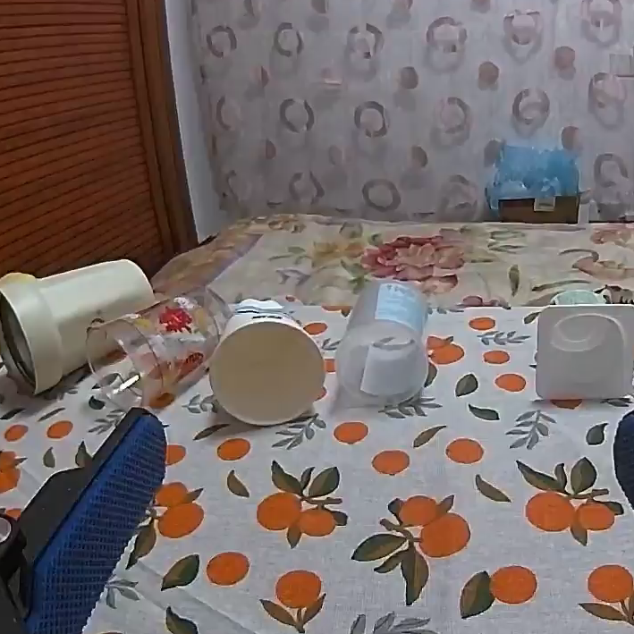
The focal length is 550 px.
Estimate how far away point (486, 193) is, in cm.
222.7
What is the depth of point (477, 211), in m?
2.261
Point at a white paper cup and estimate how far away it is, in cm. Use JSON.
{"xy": [266, 370], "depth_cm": 32.3}
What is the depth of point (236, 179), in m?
2.421
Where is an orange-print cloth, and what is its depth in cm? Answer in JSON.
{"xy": [419, 609], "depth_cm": 19.8}
